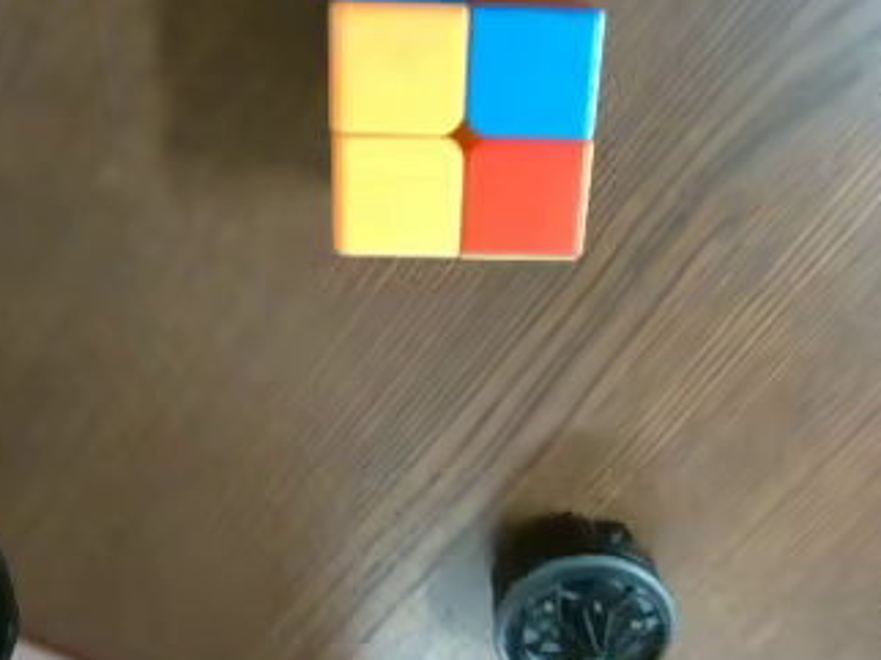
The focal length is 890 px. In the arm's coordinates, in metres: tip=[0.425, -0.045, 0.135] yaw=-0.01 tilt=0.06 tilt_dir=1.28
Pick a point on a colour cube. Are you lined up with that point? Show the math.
Colour cube: at (461, 64)
Where the gripper would land: (427, 269)
Offset right in the image ≈ 0.006 m
Offset up in the image ≈ 0.041 m
Image right, in the arm's axes = (cos(yaw), sin(yaw)) = (cos(-0.01), sin(-0.01)) = (1.000, -0.010)
Image up, in the arm's axes = (-sin(yaw), cos(yaw)) = (0.010, 1.000)
Move = offset right × image right + offset up × image up = 0.006 × (1.000, -0.010) + 0.041 × (0.010, 1.000) = (0.006, 0.041) m
New position = tip + move = (0.425, -0.045) + (0.006, 0.041) = (0.431, -0.004) m
Distance to move = √(0.006² + 0.041²) = 0.041 m
Lined up (within 0.02 m)? 0.041 ≥ 0.02, so no
